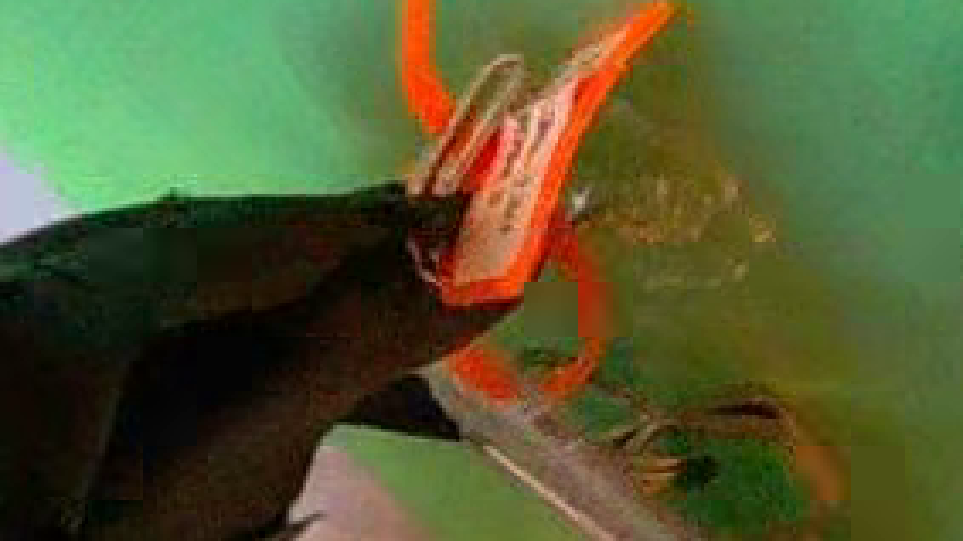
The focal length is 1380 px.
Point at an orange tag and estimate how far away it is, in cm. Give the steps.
Location: (512, 212)
Opposite edges: (463, 303), (606, 32)
Size in the image = sqrt((606 - 463)^2 + (303 - 32)^2) = 306 px
Actual size ≈ 2.5 cm
Depth = focal length * actual size / size in the image = 1380 * 2.5 / 306 = 11.3 cm
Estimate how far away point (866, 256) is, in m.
0.12
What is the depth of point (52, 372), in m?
0.08
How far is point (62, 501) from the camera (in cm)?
7.5
